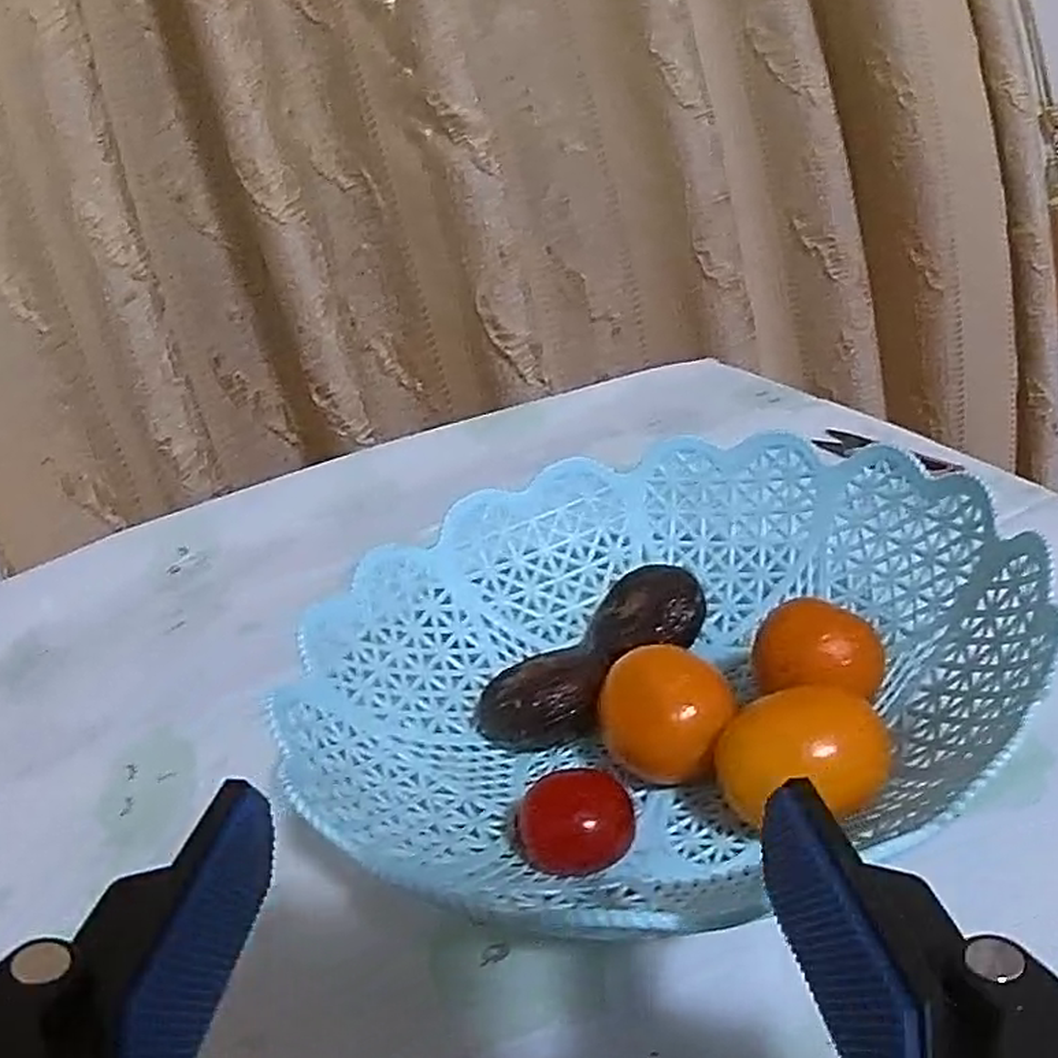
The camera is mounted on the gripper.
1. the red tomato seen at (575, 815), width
0.030 meters
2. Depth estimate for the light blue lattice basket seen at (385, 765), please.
0.233 meters
